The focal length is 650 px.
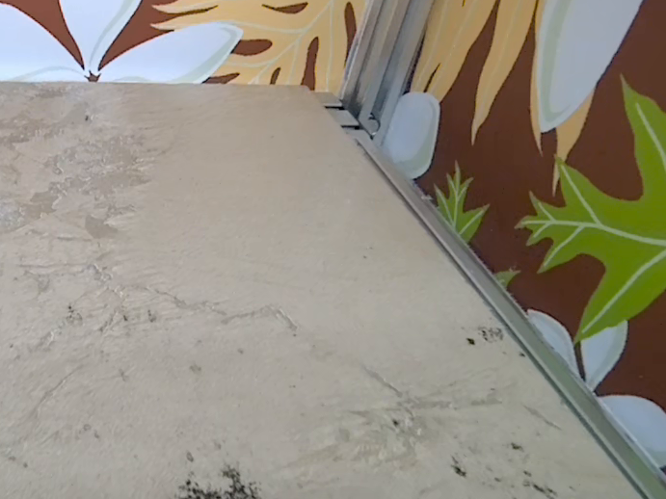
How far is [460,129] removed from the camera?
0.505 m

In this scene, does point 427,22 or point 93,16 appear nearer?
point 93,16

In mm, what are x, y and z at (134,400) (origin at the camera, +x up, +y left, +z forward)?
(-56, 76, 245)

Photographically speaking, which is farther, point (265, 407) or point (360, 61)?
point (360, 61)

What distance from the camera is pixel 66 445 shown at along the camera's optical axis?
219 millimetres

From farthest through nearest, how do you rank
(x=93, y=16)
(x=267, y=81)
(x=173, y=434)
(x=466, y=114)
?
1. (x=267, y=81)
2. (x=466, y=114)
3. (x=93, y=16)
4. (x=173, y=434)

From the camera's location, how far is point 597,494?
0.946ft

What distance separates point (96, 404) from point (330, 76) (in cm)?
38.0

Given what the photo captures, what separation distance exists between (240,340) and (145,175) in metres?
0.127

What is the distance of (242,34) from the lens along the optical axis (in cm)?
50.2

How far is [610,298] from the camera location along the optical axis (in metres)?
0.406

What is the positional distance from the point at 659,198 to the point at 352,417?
0.639 feet

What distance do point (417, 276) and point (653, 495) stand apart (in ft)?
0.404

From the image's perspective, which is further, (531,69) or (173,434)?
(531,69)

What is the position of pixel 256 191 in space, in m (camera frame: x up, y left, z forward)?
(0.031, 0.046, 0.384)

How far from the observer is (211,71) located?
509 millimetres

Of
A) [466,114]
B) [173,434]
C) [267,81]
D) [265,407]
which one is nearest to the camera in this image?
[173,434]

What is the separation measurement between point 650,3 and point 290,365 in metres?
0.246

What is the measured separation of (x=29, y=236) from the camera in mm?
294

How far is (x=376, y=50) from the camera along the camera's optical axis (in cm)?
53.1

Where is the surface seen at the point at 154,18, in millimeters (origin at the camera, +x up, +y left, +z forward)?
(159, 129, 464)

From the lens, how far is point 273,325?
0.303m

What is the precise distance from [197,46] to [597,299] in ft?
0.979
